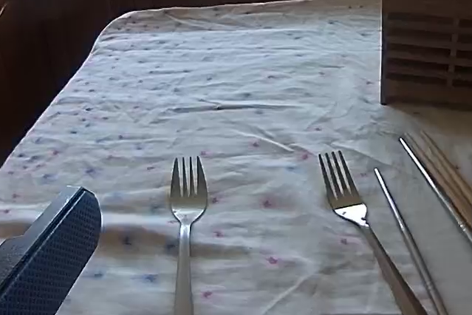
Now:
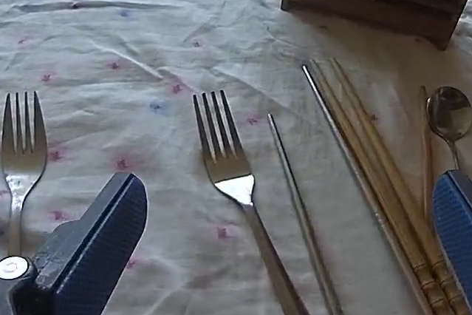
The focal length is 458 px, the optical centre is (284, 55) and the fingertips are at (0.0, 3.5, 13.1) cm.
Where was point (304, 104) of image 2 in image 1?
[402, 162]
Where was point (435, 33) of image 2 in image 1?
out of view
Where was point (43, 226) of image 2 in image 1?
[206, 240]
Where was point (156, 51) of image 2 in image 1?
[287, 134]
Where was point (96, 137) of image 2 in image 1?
[245, 188]
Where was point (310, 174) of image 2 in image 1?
[409, 204]
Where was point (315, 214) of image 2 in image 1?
[414, 227]
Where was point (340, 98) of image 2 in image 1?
[430, 156]
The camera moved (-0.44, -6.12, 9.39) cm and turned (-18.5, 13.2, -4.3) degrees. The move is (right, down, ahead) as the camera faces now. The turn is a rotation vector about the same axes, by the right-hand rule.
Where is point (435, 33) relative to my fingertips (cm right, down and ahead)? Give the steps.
Match in image 1: out of view, so can't triangulate
Depth by eye ≈ 35.7 cm
Right of the camera ≈ 12.2 cm
Down from the camera ≈ -1.8 cm
Offset = (right, down, depth) - fingertips = (12.2, -1.8, 35.7) - (0.0, 3.5, 13.1) = (12.2, -5.3, 22.6) cm
Between the fingers? no
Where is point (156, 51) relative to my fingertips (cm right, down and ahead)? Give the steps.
Match in image 1: (287, 134)
Lens distortion: small
With the camera's turn undone = (287, 134) rotated by (18.5, -13.2, 4.3) degrees = (179, -20)
Disparity in y = -20 - 51 = -71 px
Pixels from centre = -20 - 55 = -75 px
Depth = (focal length * move down - pixels from centre * move ahead) / disparity = (458 * (-6.12) - (-75) * 9.39) / (-71) = (-2802.96 - (-704.25)) / (-71) = -2098.71 / (-71) = 29.6 cm
Right of the camera ≈ -8.6 cm
Down from the camera ≈ -0.3 cm
Offset = (right, down, depth) - fingertips = (-8.6, -0.3, 29.6) - (0.0, 3.5, 13.1) = (-8.6, -3.8, 16.5) cm
Between the fingers? no
